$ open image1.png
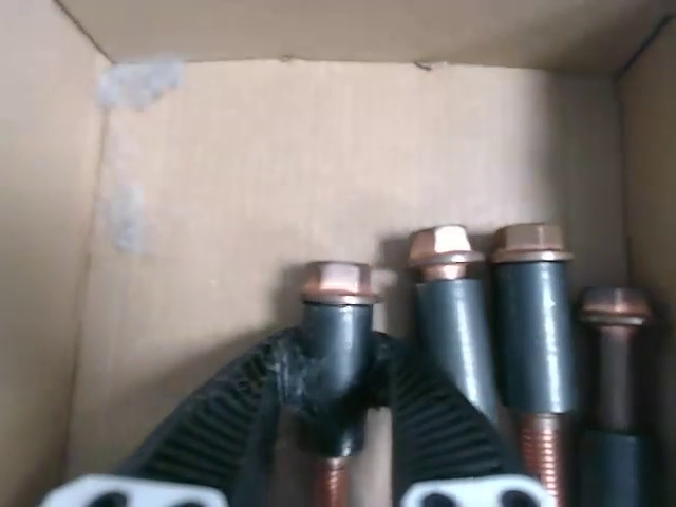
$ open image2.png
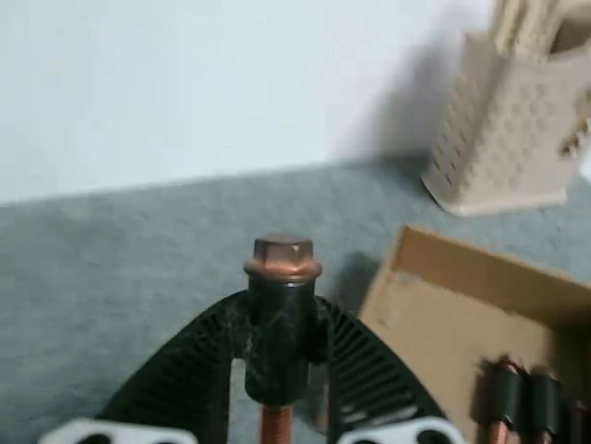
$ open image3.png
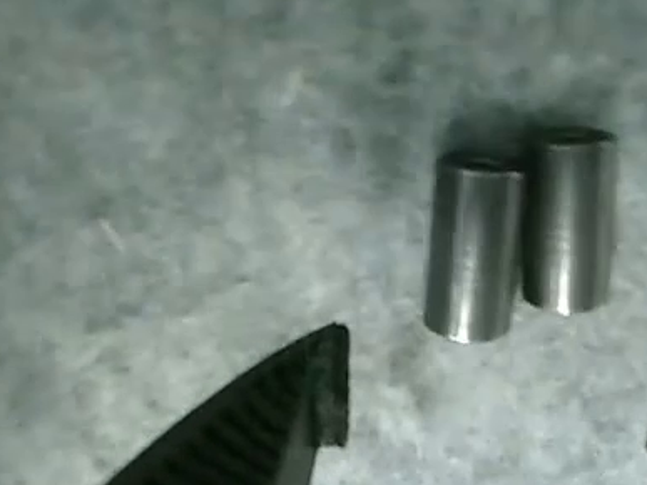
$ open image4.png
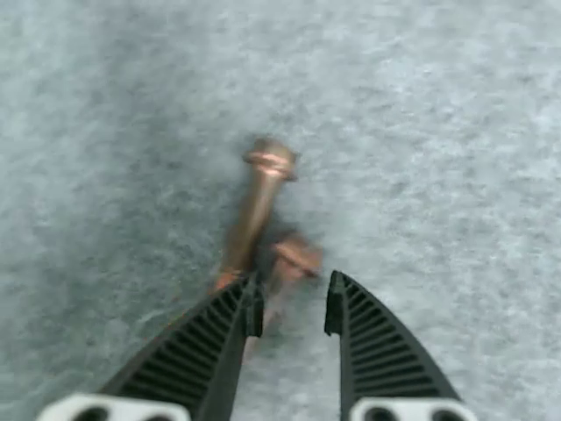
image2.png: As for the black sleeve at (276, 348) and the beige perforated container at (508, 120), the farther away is the beige perforated container.
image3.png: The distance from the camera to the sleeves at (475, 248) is 14.0 centimeters.
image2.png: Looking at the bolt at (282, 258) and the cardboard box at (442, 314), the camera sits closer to the bolt.
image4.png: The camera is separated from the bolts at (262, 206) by 13.7 centimeters.
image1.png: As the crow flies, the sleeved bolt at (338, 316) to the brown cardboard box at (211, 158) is 7.4 centimeters.
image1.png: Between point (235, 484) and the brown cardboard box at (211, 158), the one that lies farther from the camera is the brown cardboard box at (211, 158).
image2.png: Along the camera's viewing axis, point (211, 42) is 34.7 centimeters out.
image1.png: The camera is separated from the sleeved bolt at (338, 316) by 11.4 centimeters.
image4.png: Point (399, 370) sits 8.6 centimeters from the camera.
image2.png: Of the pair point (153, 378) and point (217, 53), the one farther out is point (217, 53).
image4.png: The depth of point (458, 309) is 13.1 centimeters.
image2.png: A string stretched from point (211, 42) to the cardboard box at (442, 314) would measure 28.6 centimeters.
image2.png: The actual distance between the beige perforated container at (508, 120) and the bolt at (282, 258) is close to 29.3 centimeters.
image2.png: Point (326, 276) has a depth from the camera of 34.0 centimeters.
